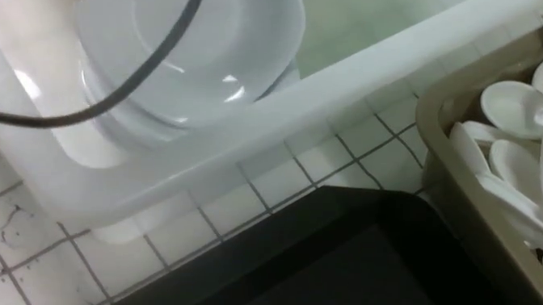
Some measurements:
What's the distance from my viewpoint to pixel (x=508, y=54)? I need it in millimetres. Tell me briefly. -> Pixel (x=508, y=54) has a depth from the camera of 498 mm.
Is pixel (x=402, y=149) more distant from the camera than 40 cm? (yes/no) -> yes
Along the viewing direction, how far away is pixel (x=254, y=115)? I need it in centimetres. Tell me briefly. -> The distance from the camera to pixel (x=254, y=115) is 38.7 cm.
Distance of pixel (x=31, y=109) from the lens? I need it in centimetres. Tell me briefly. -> The z-distance from the camera to pixel (x=31, y=109) is 37.6 cm.
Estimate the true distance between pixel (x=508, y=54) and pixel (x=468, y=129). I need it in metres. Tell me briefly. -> distance from pixel (x=508, y=54) to pixel (x=468, y=129) is roughly 0.060 m
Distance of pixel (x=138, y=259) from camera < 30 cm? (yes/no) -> no
